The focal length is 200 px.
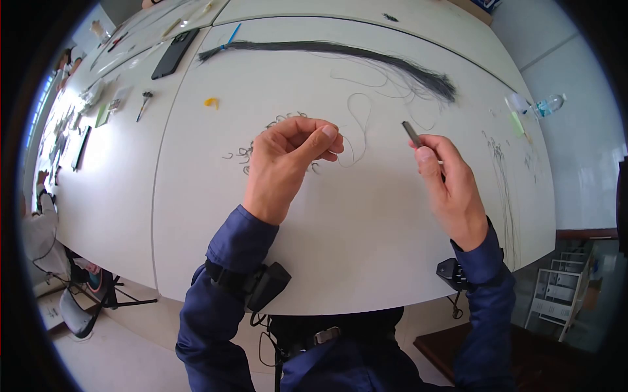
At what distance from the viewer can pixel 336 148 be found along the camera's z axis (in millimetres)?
225

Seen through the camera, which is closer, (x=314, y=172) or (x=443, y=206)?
(x=443, y=206)

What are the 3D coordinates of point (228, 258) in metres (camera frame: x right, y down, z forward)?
(-0.101, 0.054, 0.183)

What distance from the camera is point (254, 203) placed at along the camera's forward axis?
18.4cm

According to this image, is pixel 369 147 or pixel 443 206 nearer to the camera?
pixel 443 206

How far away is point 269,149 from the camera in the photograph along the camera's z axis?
0.191m

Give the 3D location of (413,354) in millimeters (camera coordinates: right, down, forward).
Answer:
(551, 945, 925)

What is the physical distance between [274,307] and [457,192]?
28.1 cm

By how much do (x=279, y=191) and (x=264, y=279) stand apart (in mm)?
104

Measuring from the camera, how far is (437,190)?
0.182 meters

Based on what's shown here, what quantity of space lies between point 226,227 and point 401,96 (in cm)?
34.5

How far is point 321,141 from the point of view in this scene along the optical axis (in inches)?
7.66

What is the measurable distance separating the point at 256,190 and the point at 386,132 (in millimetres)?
222

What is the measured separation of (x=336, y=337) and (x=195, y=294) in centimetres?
29.2

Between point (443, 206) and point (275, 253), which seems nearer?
point (443, 206)

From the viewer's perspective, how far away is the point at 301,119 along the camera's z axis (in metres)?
0.200

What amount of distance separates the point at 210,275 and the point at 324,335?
0.296 m

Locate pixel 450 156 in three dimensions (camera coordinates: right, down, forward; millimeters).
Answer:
(130, -53, 178)

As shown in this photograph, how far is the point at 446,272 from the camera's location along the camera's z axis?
235 mm

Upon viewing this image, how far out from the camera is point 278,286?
217 millimetres

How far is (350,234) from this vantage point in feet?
0.894
